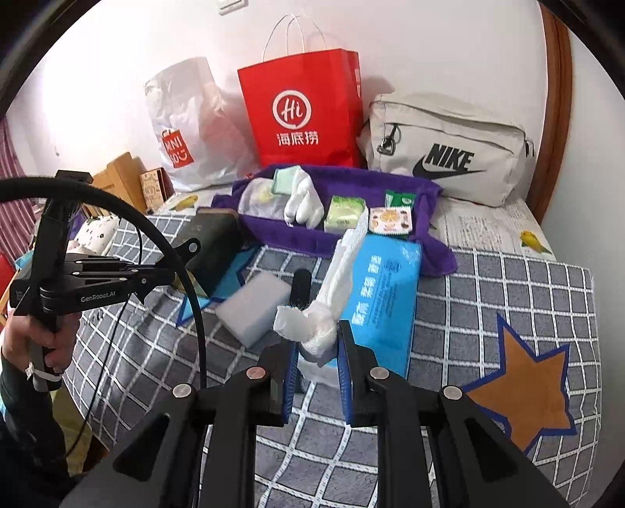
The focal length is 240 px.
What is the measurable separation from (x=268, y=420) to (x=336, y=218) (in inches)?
11.62

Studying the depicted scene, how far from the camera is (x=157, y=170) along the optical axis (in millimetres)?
756

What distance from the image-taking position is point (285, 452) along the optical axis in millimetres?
164

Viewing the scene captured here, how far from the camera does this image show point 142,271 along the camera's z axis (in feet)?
0.612

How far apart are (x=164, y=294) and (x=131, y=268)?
0.134m

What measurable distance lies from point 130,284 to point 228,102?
619 mm

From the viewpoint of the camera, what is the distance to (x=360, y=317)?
0.615ft

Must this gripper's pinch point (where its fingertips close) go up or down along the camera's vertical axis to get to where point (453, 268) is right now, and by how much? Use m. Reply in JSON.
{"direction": "up", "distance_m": 0.034}

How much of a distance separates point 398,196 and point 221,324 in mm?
347

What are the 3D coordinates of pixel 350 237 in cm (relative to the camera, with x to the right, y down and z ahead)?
(1.9, -1.7, 13.7)

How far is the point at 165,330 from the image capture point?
26.3 cm

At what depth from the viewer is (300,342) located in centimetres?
10.1

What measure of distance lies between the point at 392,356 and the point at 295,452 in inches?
4.75

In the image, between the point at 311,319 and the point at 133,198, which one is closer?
the point at 311,319

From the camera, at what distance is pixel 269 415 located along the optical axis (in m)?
0.063

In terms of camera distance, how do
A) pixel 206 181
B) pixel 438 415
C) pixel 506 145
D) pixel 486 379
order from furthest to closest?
1. pixel 206 181
2. pixel 506 145
3. pixel 486 379
4. pixel 438 415

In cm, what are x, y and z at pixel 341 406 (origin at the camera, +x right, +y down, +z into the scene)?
(2.1, 12.6, 18.9)

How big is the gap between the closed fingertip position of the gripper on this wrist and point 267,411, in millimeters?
69

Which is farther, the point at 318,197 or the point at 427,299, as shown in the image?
the point at 318,197

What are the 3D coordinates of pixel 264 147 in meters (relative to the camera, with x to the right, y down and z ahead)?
(-0.122, -0.273, 0.497)

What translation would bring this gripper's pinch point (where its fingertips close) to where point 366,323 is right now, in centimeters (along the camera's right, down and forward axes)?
(3.8, 0.9, 5.4)

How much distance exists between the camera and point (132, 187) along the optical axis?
77.7cm

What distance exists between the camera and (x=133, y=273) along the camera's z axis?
17.3 cm

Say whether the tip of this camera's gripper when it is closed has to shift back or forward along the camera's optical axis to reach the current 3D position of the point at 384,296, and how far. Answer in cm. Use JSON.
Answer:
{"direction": "forward", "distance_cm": 7.0}

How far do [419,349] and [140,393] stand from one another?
0.322 meters

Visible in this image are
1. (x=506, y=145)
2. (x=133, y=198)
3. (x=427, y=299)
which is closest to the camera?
(x=427, y=299)

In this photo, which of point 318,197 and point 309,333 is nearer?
point 309,333
